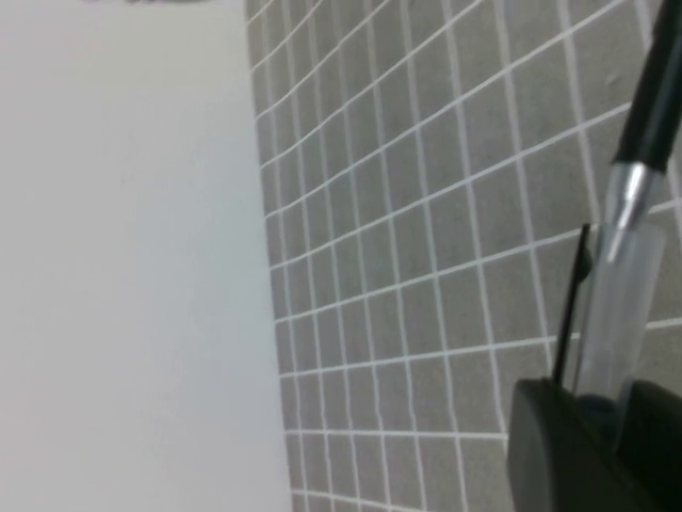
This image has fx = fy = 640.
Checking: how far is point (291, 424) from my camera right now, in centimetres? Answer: 44.3 centimetres.
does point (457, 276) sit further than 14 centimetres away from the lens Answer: yep
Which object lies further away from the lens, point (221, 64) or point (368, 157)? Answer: I'd go with point (221, 64).
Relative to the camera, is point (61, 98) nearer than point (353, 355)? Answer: nope
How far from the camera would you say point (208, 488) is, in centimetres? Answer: I'd estimate 41.1 centimetres.
